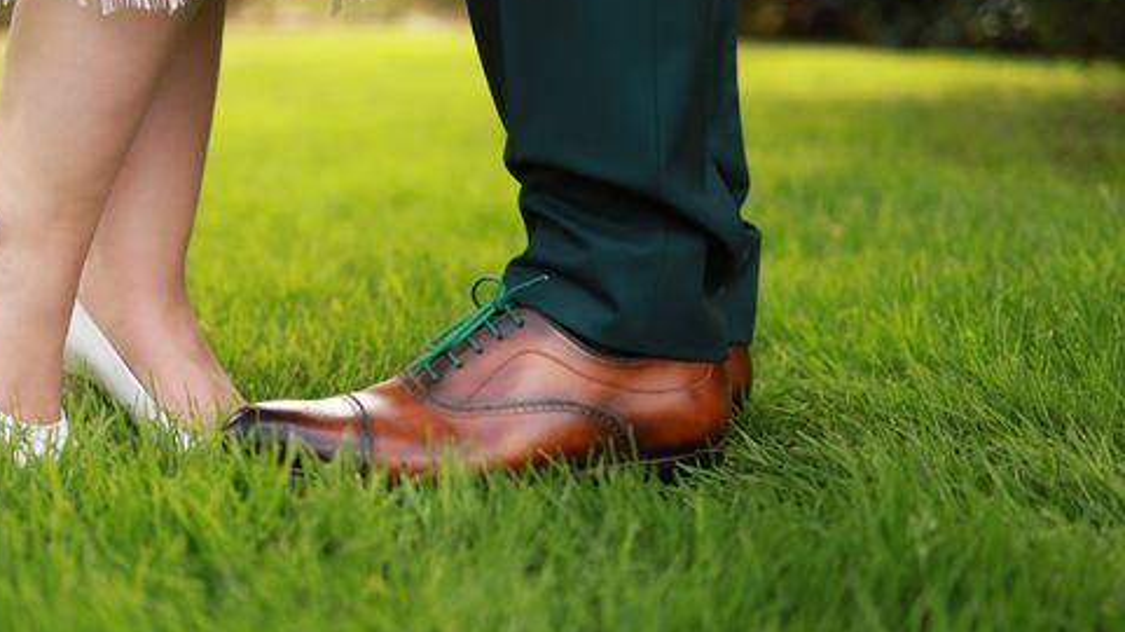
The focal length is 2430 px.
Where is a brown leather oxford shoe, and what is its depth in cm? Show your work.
Pixel: (508, 403)
Endpoints: (232, 417), (728, 399)
Size in the image = sqrt((728 - 232)^2 + (417 - 399)^2) = 496 px
True size ≈ 27.4 cm
Distance from the camera = focal length * true size / size in the image = 2430 * 27.4 / 496 = 134.2 cm
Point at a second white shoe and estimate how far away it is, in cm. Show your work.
Pixel: (113, 373)
Endpoints: (71, 314), (181, 445)
Size in the image = sqrt((181 - 71)^2 + (445 - 314)^2) = 171 px
True size ≈ 10.6 cm
Distance from the camera = focal length * true size / size in the image = 2430 * 10.6 / 171 = 150.6 cm
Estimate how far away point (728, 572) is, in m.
1.161
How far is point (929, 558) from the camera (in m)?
1.162
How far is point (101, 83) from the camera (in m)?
1.352
